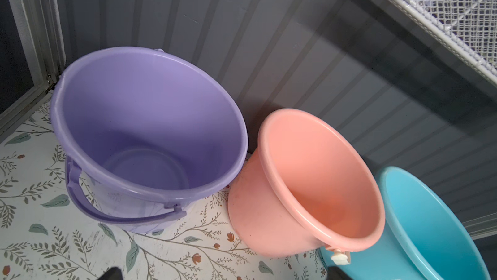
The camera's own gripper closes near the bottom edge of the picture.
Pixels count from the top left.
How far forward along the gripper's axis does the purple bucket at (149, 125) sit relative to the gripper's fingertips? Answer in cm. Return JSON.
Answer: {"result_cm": 28}
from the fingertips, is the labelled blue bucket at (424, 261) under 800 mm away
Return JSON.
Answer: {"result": true}
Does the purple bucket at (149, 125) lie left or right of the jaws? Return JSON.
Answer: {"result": "left"}
